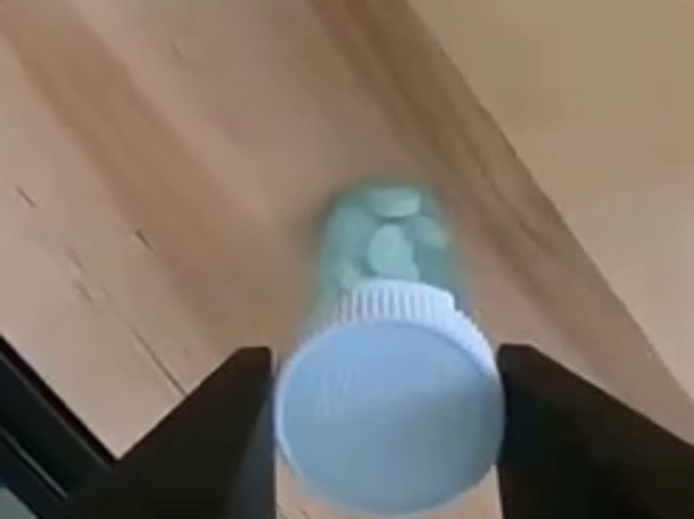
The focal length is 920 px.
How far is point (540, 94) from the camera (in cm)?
14.2
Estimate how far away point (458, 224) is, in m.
0.15
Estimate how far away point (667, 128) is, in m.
0.14
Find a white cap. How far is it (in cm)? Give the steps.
Position in the image: (387, 396)
Endpoints: (318, 319), (467, 492)
Apparent size = √((467 − 318)² + (492 − 319)²) = 228 px
True size ≈ 2.5 cm
Distance from the camera = focal length × true size / apparent size = 920 × 2.5 / 228 = 10.1 cm
